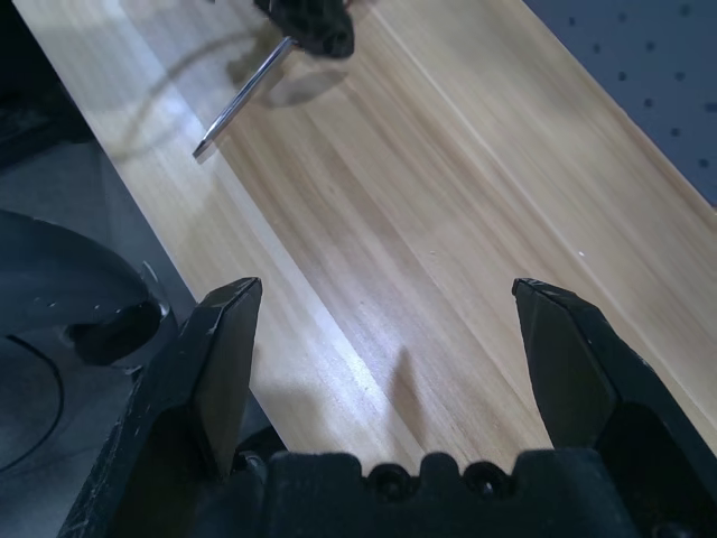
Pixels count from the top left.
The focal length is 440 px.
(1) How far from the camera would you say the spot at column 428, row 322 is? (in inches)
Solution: 8.9
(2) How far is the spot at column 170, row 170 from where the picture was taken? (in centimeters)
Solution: 23.9
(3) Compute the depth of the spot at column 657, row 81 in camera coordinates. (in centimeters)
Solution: 25.5
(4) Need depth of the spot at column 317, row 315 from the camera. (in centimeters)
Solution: 22.3
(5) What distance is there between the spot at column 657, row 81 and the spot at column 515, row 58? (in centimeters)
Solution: 8.2
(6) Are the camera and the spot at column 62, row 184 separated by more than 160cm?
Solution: no
